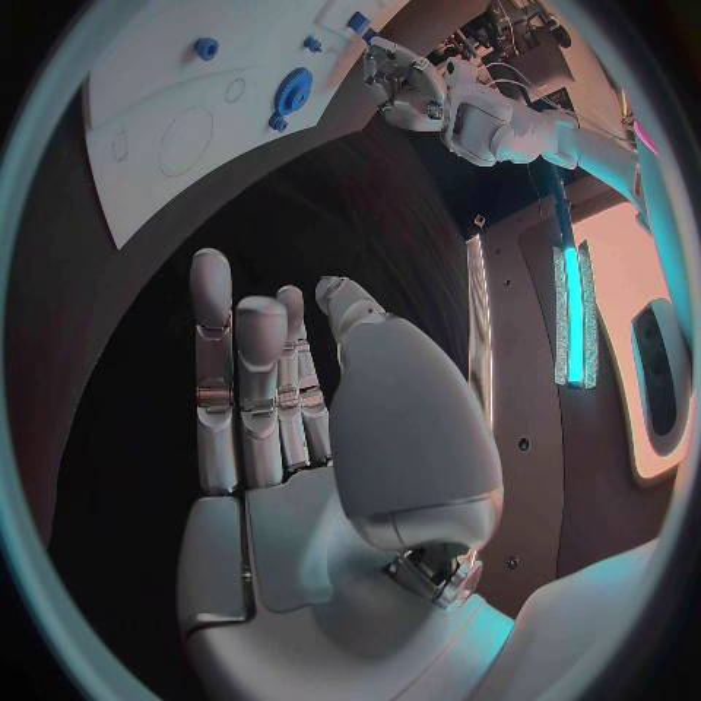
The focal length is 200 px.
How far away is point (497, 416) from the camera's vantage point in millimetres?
1214

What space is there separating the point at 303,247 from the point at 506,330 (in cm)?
187.7

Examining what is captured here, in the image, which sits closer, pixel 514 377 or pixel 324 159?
pixel 324 159

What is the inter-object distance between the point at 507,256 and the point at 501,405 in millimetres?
1702

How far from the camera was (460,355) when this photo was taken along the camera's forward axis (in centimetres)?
148.6

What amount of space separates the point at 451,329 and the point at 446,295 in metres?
0.246

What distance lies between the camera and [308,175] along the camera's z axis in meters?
0.804

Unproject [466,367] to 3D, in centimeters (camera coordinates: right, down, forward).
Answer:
(106.6, 11.1, 154.0)

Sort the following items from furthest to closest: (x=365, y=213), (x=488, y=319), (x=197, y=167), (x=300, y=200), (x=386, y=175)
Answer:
1. (x=488, y=319)
2. (x=386, y=175)
3. (x=365, y=213)
4. (x=300, y=200)
5. (x=197, y=167)

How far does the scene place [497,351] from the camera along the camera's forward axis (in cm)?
149.2

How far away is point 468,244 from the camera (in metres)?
2.734

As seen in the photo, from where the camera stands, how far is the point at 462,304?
5.902 ft

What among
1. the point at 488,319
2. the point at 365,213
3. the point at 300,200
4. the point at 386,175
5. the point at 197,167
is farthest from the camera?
the point at 488,319

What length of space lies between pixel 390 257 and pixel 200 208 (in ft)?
3.381

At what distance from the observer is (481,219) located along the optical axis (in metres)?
2.669

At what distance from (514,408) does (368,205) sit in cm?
154.5

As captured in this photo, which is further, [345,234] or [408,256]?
[408,256]

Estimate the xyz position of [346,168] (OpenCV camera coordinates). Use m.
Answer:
(0.007, -0.905, 1.014)

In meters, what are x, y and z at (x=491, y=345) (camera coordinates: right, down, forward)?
(1.397, -0.048, 1.582)

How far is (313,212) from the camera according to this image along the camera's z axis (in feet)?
2.547

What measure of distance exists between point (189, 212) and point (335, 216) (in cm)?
78.4

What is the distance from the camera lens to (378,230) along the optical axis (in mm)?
1067

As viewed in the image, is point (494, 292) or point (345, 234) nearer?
point (345, 234)
